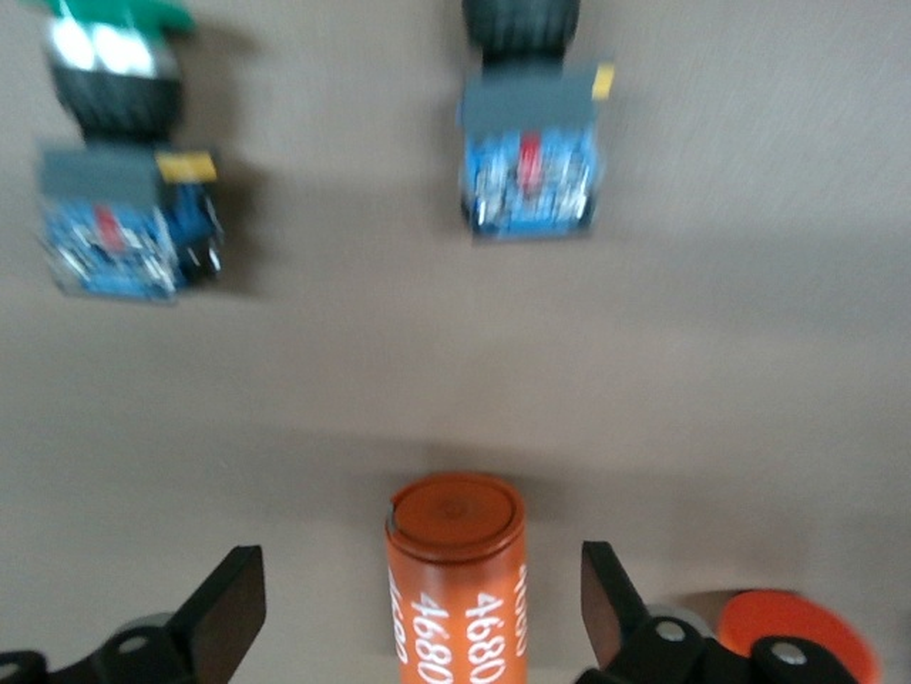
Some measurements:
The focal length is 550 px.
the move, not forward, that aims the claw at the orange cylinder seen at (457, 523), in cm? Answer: 1.0 right, 1.0 up
